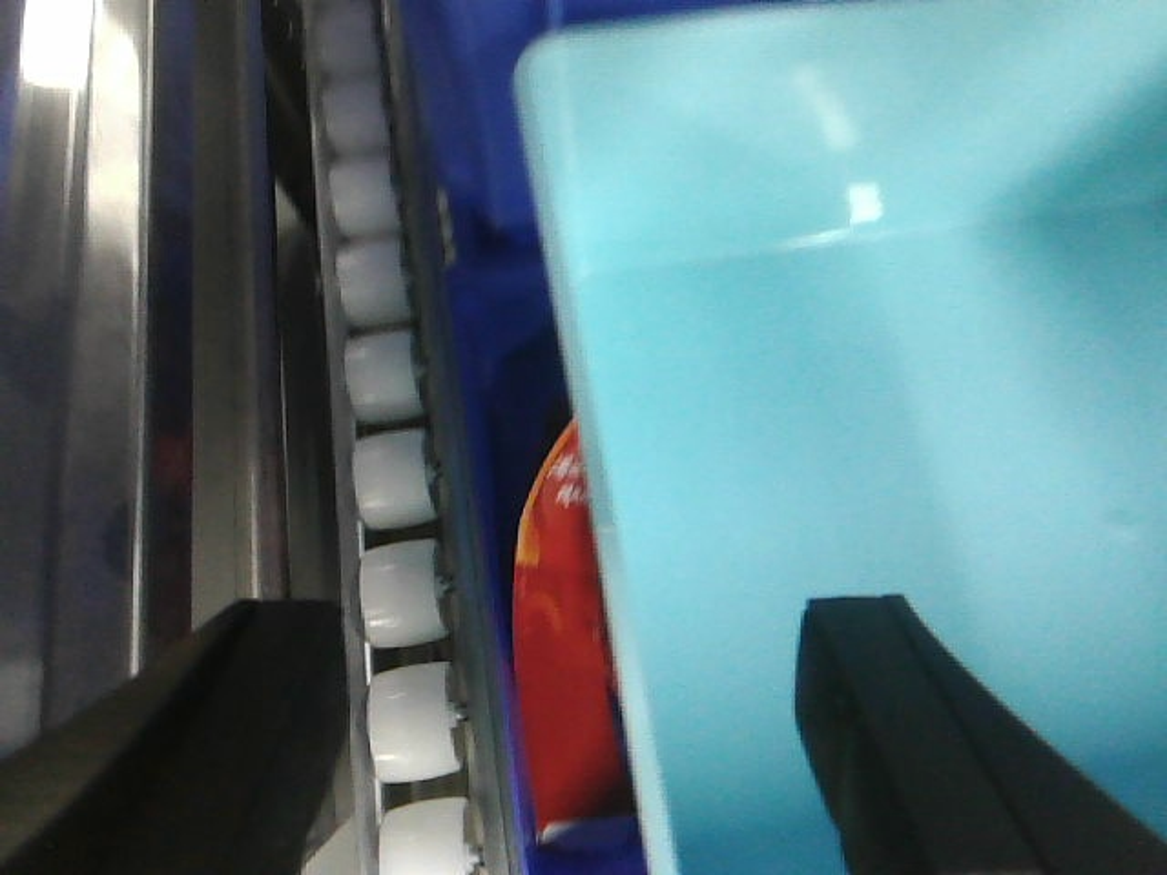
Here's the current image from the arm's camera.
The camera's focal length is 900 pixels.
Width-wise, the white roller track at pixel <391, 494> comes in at 24 mm.
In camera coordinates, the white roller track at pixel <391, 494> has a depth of 293 mm.
